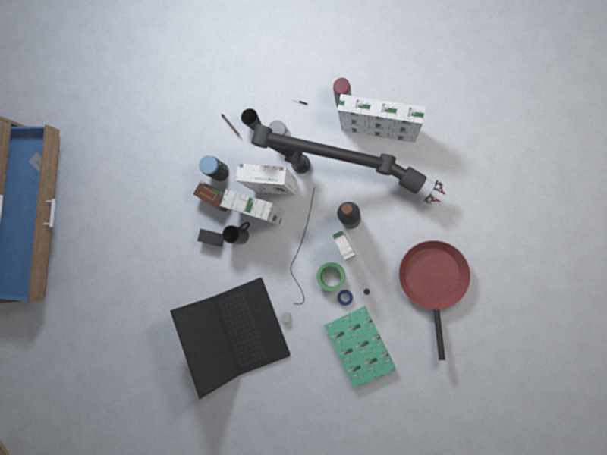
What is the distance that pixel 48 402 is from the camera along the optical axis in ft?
5.118

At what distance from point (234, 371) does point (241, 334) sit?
0.447 ft

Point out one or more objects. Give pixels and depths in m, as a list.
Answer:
- bottle [349,215]: 1.180 m
- box [380,117]: 1.236 m

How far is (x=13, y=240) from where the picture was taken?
154.0cm

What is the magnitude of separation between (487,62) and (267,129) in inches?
34.09

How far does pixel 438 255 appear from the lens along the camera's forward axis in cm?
135.1

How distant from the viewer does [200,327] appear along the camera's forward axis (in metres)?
1.373

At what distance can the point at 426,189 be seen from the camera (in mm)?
1262

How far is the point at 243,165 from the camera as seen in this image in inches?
50.30

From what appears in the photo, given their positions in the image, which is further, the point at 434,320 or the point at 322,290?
the point at 322,290

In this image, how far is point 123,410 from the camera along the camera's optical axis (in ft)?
4.933

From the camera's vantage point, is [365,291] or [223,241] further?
[223,241]

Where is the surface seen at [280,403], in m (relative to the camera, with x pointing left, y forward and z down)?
(0.086, 1.404, 0.654)

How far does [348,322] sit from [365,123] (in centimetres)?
70.9

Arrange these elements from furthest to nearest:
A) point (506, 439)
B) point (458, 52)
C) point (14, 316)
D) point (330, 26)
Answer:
point (14, 316) > point (330, 26) > point (458, 52) > point (506, 439)

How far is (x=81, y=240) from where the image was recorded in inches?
62.88

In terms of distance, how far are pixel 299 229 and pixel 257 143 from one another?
0.400 metres

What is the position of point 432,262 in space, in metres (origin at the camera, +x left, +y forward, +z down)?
(-0.461, 1.353, 0.124)
